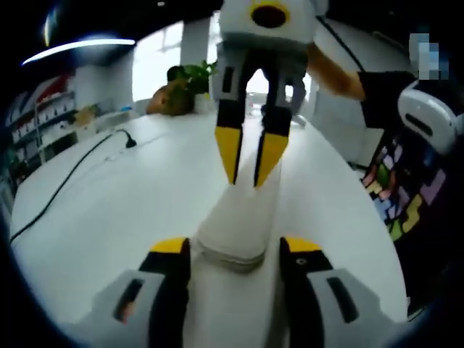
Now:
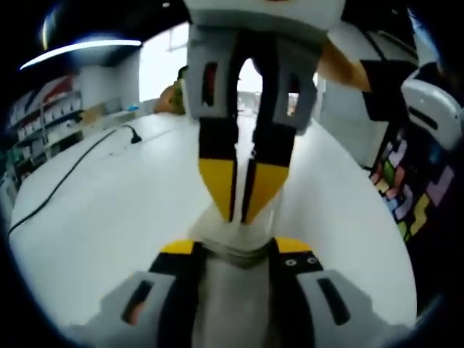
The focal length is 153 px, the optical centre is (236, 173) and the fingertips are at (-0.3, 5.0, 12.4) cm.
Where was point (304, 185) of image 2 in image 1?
[297, 187]
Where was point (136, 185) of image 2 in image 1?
[135, 192]
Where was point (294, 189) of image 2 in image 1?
[289, 190]
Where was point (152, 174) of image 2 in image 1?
[150, 181]
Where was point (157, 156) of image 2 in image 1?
[153, 161]
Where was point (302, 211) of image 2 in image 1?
[296, 213]
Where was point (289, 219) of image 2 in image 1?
[284, 221]
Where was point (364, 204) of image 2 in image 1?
[354, 204]
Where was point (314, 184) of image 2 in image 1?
[307, 185]
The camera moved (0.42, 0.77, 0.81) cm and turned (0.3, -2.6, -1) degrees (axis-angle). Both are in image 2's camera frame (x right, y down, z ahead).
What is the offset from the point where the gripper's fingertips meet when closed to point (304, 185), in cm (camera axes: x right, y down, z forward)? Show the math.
Same point in image 1: (297, 187)
Lens distortion: small
Corrected for the turn = (297, 187) rotated by (-0.3, 2.6, 1) degrees = (305, 189)
Parallax in y = 189 − 185 = 4 px, too small to triangulate
Depth ≈ 20.8 cm
Right of the camera ≈ 9.9 cm
Down from the camera ≈ 1.9 cm
Offset = (right, down, depth) − fingertips = (9.9, 1.9, 20.8) − (-0.3, 5.0, 12.4) = (10.2, -3.1, 8.4) cm
Between the fingers? no
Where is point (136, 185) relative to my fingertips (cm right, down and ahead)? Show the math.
Same point in image 1: (135, 192)
Lens distortion: too large to triangulate
Depth ≈ 19.2 cm
Right of the camera ≈ -14.9 cm
Down from the camera ≈ 1.8 cm
Offset = (right, down, depth) − fingertips = (-14.9, 1.8, 19.2) − (-0.3, 5.0, 12.4) = (-14.6, -3.2, 6.8) cm
Between the fingers? no
